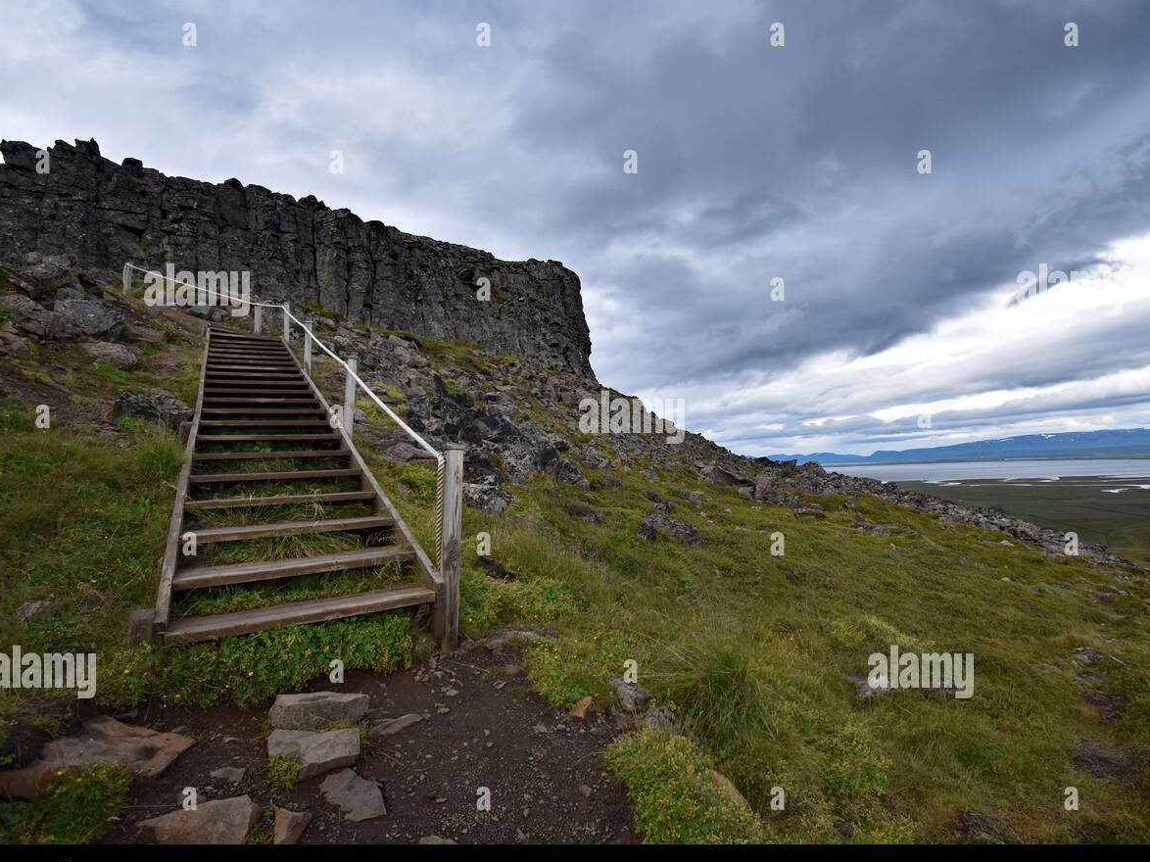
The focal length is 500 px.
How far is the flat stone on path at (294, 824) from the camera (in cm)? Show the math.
Opposite edges: (273, 817), (311, 817)
Physical span ≈ 24.5 cm
Apparent span = 311 − 273 = 38 px
Depth = focal length × physical span ÷ apparent span = 500 × 24.5 ÷ 38 = 322.4 cm
